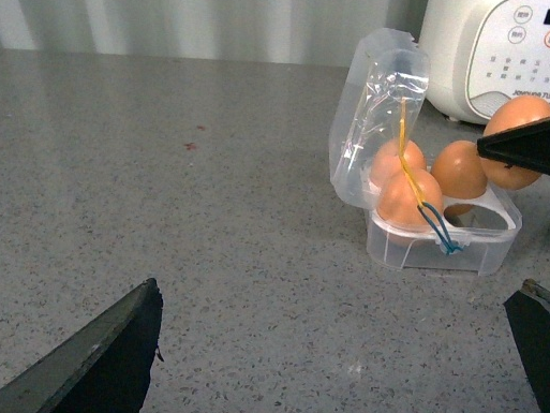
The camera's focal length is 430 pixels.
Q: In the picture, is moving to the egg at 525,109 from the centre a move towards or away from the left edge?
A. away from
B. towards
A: A
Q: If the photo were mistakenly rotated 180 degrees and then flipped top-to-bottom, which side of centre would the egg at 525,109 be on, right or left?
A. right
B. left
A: B
